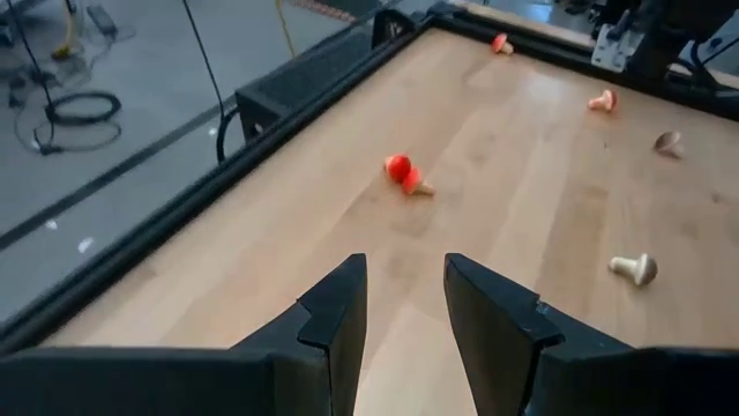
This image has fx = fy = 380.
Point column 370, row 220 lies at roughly 37.0 centimetres from the camera.
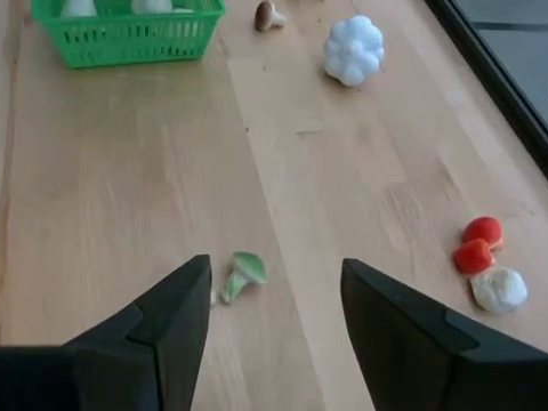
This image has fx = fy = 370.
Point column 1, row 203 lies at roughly 24.3 centimetres from the camera.
